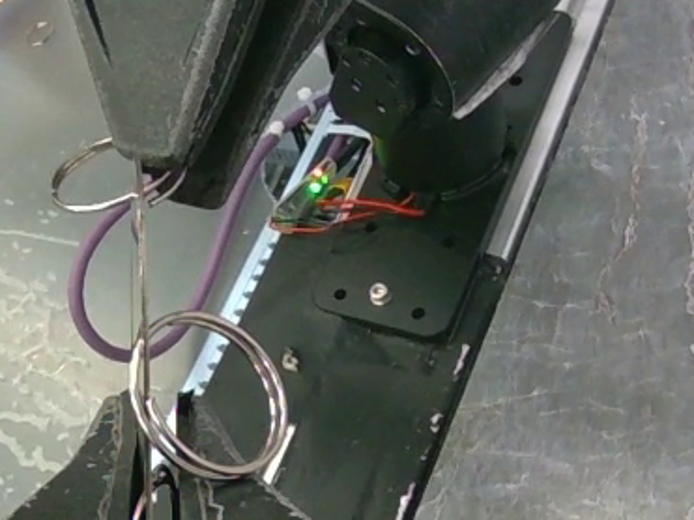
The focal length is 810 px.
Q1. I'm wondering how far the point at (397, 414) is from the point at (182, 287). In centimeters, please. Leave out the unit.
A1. 14.2

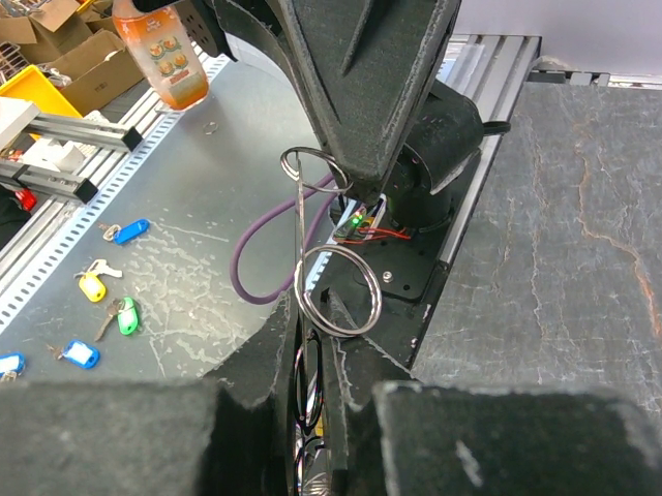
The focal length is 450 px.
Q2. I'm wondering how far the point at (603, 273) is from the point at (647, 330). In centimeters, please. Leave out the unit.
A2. 5.6

